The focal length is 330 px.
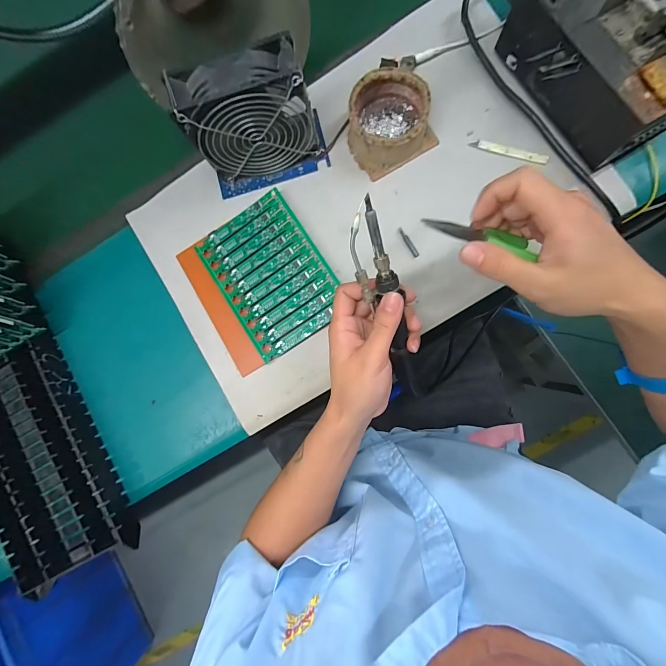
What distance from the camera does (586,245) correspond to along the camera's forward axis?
218mm

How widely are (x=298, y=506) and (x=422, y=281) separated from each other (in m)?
0.27

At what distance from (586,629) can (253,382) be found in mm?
326

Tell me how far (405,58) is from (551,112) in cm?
17.0

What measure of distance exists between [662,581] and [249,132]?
0.46 m

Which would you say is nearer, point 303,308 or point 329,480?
point 329,480

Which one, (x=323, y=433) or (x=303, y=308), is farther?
(x=303, y=308)

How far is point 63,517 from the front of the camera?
40.4 cm

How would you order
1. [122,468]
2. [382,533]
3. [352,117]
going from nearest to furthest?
[382,533] → [352,117] → [122,468]

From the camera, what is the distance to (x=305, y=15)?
32.5 cm

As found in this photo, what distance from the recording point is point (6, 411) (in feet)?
1.33

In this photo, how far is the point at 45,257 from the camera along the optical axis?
1.395ft

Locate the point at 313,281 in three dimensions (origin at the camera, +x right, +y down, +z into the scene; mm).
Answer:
(-22, -58, 370)

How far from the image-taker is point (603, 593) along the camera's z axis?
0.628 feet

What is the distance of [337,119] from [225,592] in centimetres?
51.4

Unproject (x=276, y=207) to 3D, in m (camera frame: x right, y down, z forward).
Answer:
(-0.065, -0.144, 0.379)

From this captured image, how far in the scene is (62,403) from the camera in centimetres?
38.0

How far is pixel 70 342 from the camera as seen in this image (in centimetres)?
41.7

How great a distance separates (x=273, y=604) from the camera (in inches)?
11.18

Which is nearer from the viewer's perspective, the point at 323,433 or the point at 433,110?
the point at 323,433

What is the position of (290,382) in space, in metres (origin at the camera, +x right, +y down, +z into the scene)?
(-0.050, 0.058, 0.381)

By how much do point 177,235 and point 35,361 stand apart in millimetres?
224

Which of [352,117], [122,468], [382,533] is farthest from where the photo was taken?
[122,468]
